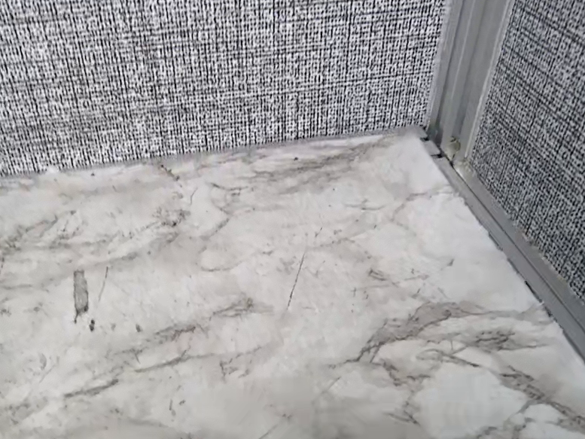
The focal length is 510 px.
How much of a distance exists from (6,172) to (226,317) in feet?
0.844

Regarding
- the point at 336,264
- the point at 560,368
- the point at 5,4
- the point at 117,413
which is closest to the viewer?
the point at 117,413

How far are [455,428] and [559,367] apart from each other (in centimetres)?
7.3

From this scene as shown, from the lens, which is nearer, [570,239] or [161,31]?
[570,239]

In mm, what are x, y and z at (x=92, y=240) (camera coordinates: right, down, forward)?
(-152, 15, 363)

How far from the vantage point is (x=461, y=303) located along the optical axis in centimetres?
32.6

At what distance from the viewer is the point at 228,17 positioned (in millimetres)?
437

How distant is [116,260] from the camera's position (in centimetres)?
34.7

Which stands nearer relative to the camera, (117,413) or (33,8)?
(117,413)

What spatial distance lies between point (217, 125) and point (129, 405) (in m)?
0.281

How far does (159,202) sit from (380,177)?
0.181 metres

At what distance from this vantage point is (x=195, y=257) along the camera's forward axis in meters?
0.351

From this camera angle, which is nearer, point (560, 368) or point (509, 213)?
point (560, 368)

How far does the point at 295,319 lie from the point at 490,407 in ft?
0.372

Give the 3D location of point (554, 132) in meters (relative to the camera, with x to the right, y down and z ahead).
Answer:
(0.191, -0.058, 0.412)

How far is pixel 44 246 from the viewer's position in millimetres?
356

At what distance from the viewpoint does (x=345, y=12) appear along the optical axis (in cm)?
45.6

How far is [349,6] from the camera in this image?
17.93 inches

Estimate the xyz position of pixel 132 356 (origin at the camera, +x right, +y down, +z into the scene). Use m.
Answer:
(-0.096, 0.076, 0.284)

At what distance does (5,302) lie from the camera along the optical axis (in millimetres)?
313

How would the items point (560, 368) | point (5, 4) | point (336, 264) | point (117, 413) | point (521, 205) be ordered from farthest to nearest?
1. point (521, 205)
2. point (5, 4)
3. point (336, 264)
4. point (560, 368)
5. point (117, 413)

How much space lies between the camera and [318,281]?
338 mm

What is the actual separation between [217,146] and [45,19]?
171mm
